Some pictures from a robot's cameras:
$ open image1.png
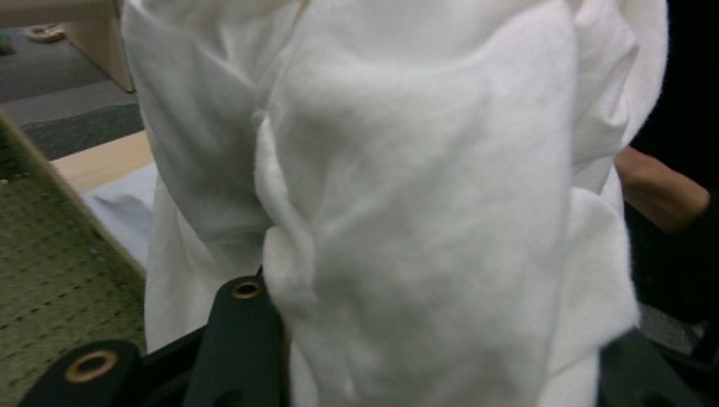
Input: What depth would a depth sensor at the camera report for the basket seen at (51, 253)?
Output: Roughly 35.0cm.
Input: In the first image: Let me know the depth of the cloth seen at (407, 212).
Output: Roughly 5.8cm.
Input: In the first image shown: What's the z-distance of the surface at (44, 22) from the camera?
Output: Roughly 116.3cm.
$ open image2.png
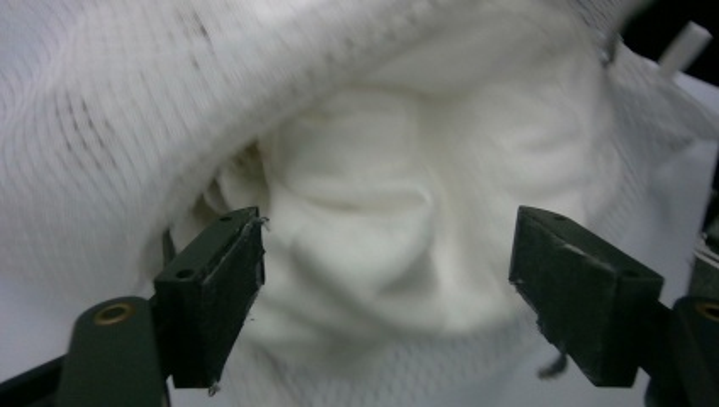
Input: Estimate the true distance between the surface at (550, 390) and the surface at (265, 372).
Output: Roughly 14.2cm.
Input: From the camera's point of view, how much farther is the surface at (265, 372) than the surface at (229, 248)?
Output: Roughly 8.8cm.
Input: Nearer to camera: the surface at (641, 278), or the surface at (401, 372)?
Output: The surface at (641, 278).
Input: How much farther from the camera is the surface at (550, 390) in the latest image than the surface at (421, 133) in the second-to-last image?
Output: 12.6cm.
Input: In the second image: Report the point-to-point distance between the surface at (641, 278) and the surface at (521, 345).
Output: Roughly 14.1cm.
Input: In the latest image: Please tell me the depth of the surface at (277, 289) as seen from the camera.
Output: Roughly 15.3cm.
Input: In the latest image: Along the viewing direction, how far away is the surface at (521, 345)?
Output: Roughly 19.0cm.
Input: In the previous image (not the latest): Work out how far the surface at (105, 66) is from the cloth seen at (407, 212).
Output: Roughly 221.3cm.
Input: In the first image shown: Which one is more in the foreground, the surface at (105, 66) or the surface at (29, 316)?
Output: The surface at (29, 316).
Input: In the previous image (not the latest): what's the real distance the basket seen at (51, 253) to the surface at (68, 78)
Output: Roughly 167.4cm.
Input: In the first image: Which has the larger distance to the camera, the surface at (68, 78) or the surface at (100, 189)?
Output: The surface at (68, 78).
